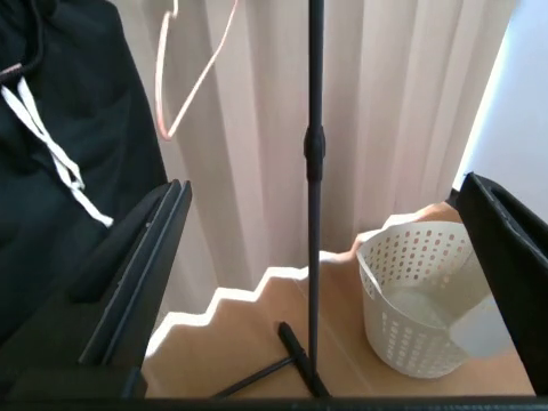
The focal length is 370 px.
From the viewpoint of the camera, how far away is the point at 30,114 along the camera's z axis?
404mm

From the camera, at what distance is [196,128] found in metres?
0.938

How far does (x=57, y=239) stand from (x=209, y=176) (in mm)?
583

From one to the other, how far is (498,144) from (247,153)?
97.8 centimetres

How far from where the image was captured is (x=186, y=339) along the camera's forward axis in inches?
49.36

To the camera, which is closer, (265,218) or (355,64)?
(355,64)

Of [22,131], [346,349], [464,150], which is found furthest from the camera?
[464,150]

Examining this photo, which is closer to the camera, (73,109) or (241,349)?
(73,109)

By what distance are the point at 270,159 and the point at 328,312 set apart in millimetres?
580

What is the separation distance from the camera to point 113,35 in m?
0.481

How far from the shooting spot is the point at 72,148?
46.1 cm

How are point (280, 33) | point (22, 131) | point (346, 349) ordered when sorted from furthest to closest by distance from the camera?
point (346, 349) > point (280, 33) > point (22, 131)

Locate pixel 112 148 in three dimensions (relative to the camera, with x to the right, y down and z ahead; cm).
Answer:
(-21.4, -7.5, 50.9)

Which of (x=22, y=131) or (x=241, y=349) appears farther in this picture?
(x=241, y=349)

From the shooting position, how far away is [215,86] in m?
0.868

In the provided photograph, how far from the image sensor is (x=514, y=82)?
4.059ft

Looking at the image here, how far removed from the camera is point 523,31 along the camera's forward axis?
45.58 inches

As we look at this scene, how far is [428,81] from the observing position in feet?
3.824

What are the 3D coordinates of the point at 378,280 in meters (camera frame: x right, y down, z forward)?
(0.355, 0.253, 1.256)

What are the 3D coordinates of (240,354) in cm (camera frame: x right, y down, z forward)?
(-10.6, 47.4, 119.9)

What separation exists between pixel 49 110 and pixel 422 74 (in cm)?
104.8

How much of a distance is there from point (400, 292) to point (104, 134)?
110.2 centimetres

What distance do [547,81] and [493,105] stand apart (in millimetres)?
208
